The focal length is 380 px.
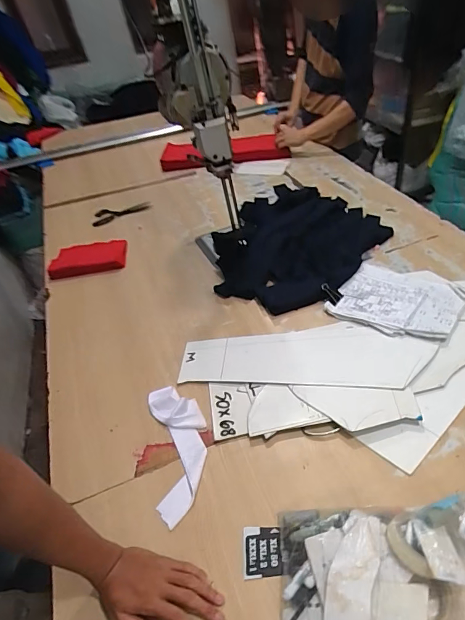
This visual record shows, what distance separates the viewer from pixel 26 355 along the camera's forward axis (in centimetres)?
221.3

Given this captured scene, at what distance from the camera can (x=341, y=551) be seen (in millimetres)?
455

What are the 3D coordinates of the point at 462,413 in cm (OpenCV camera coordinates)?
(43.6, 19.3, 62.6)

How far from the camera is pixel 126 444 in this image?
733mm

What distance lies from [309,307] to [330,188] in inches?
27.59

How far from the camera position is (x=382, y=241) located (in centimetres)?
111.4

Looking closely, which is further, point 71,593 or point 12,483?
point 71,593

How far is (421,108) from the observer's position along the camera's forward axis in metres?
2.376

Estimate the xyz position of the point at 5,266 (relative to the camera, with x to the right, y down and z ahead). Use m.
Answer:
(-1.125, -0.177, 2.278)

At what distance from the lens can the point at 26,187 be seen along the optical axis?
2.441 metres

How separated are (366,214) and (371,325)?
1.676 ft

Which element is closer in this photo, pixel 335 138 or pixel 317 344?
pixel 317 344

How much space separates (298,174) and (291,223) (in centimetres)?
47.6

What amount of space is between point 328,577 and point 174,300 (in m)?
0.829

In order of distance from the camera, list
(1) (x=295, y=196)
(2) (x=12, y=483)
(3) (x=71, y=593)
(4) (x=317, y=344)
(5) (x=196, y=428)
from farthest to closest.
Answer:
(1) (x=295, y=196)
(4) (x=317, y=344)
(5) (x=196, y=428)
(3) (x=71, y=593)
(2) (x=12, y=483)

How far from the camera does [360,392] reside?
69.8 cm

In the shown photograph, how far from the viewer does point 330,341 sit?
83.2 cm

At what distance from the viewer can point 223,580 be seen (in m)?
0.505

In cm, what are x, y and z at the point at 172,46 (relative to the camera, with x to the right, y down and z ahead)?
(-11.1, -57.2, 102.3)

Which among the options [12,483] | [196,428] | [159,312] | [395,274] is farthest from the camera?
[159,312]

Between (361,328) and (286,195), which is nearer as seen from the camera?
(361,328)

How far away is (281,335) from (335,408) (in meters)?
0.254

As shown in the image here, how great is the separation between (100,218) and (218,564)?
131.5 cm
